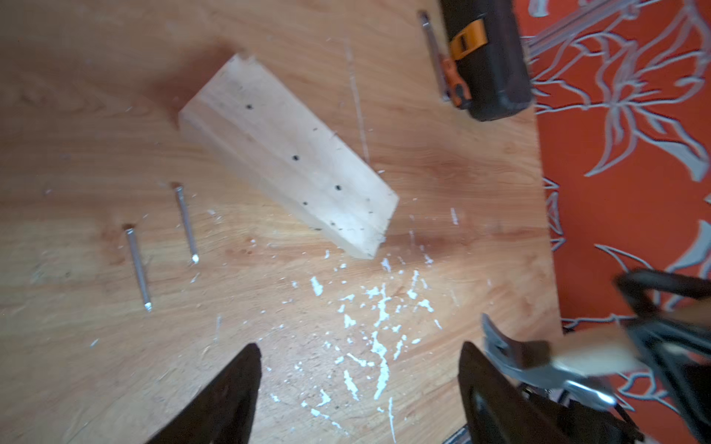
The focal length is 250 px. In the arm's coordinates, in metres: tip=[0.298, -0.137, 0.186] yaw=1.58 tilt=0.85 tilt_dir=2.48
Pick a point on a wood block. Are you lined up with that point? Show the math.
Wood block: pixel (245, 116)
Where the gripper would land if lowered straight down: (256, 299)
Error right in the picture ≈ -0.026 m
Error up in the picture ≈ 0.143 m
Picture right, in the arm's axes = (cos(yaw), sin(yaw)) = (cos(1.58), sin(1.58)) = (-0.009, 1.000)
Picture up, in the arm's axes = (-sin(yaw), cos(yaw)) = (-1.000, -0.009)
Move = error right × picture right + error up × picture up = -0.026 × (-0.009, 1.000) + 0.143 × (-1.000, -0.009) = (-0.143, -0.027) m
Goal = tip + move = (0.298, -0.137) + (-0.143, -0.027) = (0.155, -0.164) m
Length of the move = √((-0.143)² + (-0.027)²) = 0.146 m
Lined up (within 0.02 m)? 0.146 ≥ 0.02, so no
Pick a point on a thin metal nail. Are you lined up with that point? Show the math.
Thin metal nail: pixel (129, 230)
Where the gripper would land if lowered straight down: (256, 299)
Error right in the picture ≈ -0.093 m
Error up in the picture ≈ 0.055 m
Picture right, in the arm's axes = (cos(yaw), sin(yaw)) = (cos(1.58), sin(1.58)) = (-0.009, 1.000)
Picture up, in the arm's axes = (-sin(yaw), cos(yaw)) = (-1.000, -0.009)
Move = error right × picture right + error up × picture up = -0.093 × (-0.009, 1.000) + 0.055 × (-1.000, -0.009) = (-0.054, -0.093) m
Goal = tip + move = (0.298, -0.137) + (-0.054, -0.093) = (0.244, -0.230) m
Length of the move = √((-0.054)² + (-0.093)²) = 0.108 m
Lined up (within 0.02 m)? 0.108 ≥ 0.02, so no
